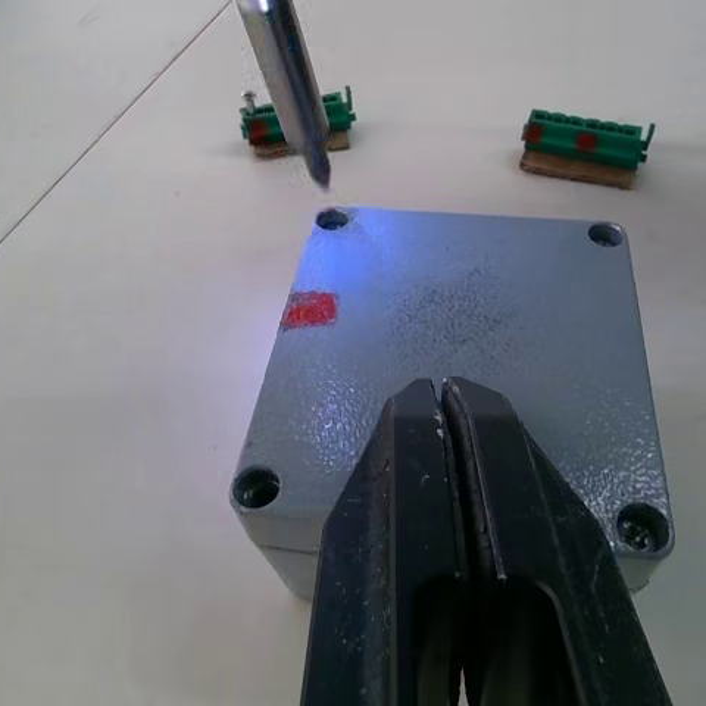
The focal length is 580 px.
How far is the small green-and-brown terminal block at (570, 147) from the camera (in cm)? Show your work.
Actual span ≈ 4.6 cm
Opposite edges: (523, 142), (646, 157)
Span in the image = √((646 - 523)² + (157 - 142)²) = 124 px
Distance = focal length · actual span / span in the image = 580 · 4.6 / 124 = 21.5 cm
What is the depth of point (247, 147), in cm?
24.3
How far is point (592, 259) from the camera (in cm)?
12.9
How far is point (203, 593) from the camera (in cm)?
13.2
